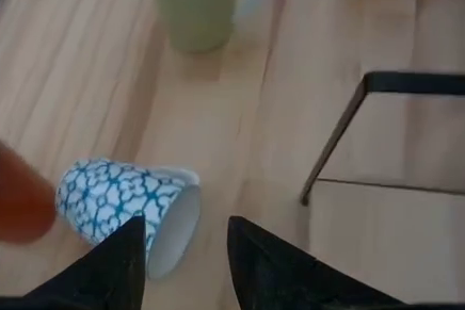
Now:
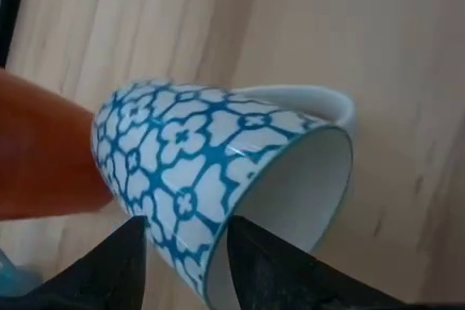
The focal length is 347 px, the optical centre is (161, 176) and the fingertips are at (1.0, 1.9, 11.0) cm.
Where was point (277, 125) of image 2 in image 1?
[175, 183]
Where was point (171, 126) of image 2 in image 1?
[124, 182]
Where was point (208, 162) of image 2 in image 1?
[148, 198]
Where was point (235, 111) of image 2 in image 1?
[154, 177]
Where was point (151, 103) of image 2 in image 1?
[108, 171]
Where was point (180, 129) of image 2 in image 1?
[130, 184]
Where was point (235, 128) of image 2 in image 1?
[157, 184]
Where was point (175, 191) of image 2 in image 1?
[133, 212]
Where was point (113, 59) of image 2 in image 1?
[47, 143]
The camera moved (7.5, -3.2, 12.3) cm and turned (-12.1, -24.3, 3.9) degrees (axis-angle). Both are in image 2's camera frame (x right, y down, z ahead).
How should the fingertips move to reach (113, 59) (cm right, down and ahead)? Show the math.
In image 1: (47, 143)
Lens distortion: small
Corrected for the turn = (47, 143) rotated by (12.1, 24.3, -3.9) degrees = (193, 72)
Shift in x = 193 - 113 = 80 px
Pixels from centre = 193 - 161 = 32 px
Depth = (focal length * move right - pixels from centre * move ahead) / shift = (347 * 7.5 - 32 * 12.3) / 80 = (2602.5 - 393.6) / 80 = 2208.9 / 80 = 27.6 cm
Right of the camera = (x - centre x) * depth / focal length = (113 - 161) * 27.6 / 347 = -3.8 cm
Down from the camera = (y - centre y) * depth / focal length = (59 - 176) * 27.6 / 347 = -9.3 cm
Offset = (right, down, depth) - fingertips = (-3.8, -9.3, 27.6) - (1.0, 1.9, 11.0) = (-4.8, -11.2, 16.6) cm
Would the fingertips close on that exact spot? no
